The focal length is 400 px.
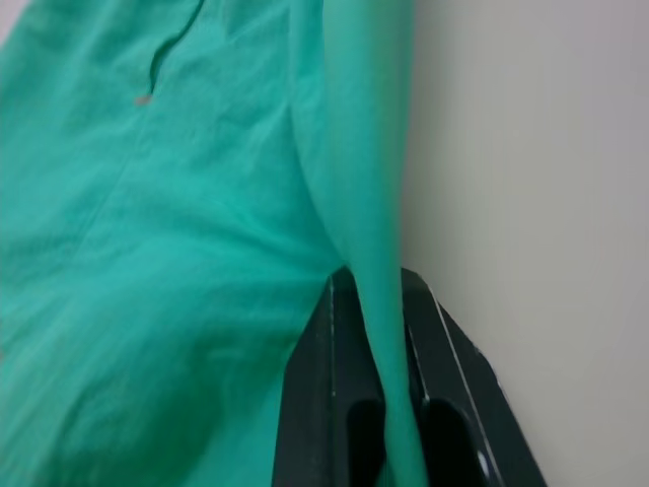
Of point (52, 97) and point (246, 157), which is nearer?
point (246, 157)

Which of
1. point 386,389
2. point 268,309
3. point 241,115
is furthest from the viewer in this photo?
point 241,115

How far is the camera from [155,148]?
0.135 meters

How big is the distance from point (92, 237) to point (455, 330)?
0.114m

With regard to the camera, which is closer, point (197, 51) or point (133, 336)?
point (133, 336)

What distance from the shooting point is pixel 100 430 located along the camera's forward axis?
0.079 m

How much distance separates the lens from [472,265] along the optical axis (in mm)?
95

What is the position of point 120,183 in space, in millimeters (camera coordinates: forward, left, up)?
(134, 69, 20)

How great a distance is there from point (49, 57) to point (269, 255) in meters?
0.160

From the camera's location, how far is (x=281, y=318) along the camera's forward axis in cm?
8.5

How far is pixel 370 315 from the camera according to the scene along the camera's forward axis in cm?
6.8

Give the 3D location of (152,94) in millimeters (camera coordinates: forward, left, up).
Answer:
(150, 65, 55)

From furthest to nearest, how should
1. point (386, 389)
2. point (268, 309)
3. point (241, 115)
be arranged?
1. point (241, 115)
2. point (268, 309)
3. point (386, 389)

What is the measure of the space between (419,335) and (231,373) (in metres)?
0.041

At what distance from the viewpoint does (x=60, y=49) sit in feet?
0.576

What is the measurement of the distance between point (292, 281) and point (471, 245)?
0.044m

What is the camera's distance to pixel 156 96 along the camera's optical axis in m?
0.148

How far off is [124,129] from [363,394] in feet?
0.456

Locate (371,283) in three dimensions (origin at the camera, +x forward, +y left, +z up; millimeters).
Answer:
(70, -8, -7)

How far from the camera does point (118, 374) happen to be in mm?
82

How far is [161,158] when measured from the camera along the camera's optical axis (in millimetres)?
131

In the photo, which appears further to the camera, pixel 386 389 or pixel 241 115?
pixel 241 115

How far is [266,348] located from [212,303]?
15 mm
